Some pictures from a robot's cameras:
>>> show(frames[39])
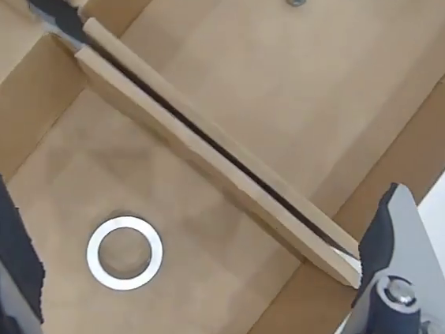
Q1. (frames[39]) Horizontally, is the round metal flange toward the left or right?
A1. left

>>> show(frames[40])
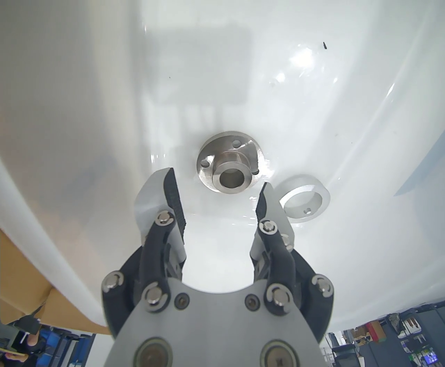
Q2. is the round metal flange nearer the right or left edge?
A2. right

